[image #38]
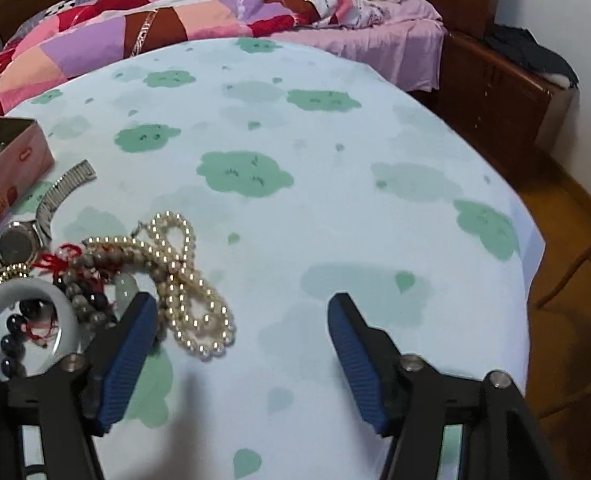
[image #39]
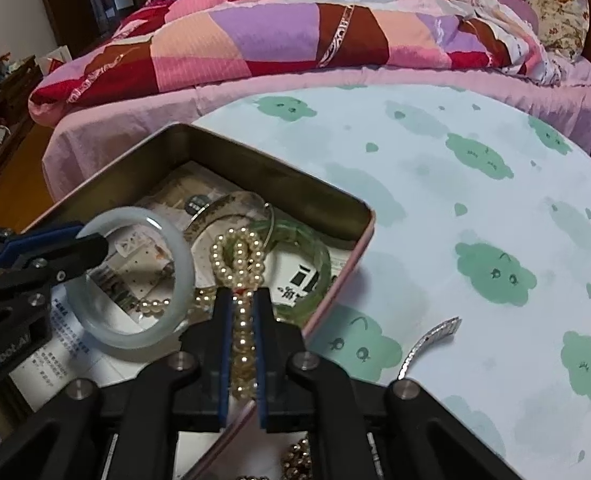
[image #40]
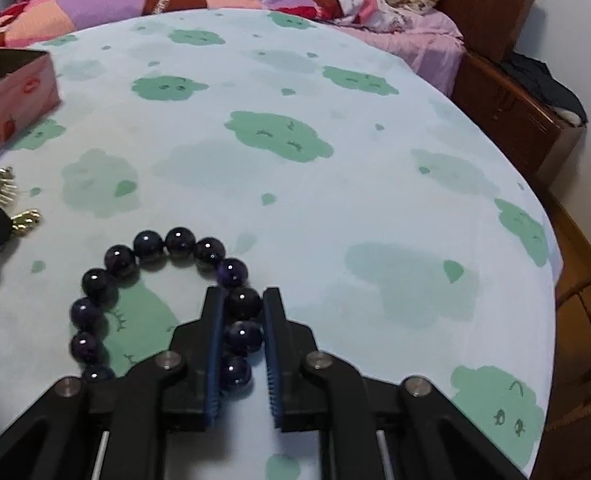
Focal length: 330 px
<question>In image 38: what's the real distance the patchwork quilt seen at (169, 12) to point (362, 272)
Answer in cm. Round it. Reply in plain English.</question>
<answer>Approximately 96 centimetres.</answer>
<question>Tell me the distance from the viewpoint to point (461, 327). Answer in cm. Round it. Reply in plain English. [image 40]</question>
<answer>Its depth is about 13 centimetres.</answer>
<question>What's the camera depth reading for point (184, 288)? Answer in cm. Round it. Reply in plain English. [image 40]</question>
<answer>Maybe 13 centimetres.</answer>
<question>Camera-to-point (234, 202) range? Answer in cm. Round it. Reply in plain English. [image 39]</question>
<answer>Looks like 21 centimetres.</answer>
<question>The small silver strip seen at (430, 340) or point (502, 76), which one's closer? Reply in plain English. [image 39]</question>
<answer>the small silver strip seen at (430, 340)</answer>
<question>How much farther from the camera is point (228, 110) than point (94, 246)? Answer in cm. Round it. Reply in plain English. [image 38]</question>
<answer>11 centimetres farther.</answer>
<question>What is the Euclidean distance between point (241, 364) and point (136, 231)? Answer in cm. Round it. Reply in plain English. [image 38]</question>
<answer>Estimated: 11 centimetres.</answer>
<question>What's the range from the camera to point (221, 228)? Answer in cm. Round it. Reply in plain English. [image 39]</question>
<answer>Its depth is about 20 centimetres.</answer>
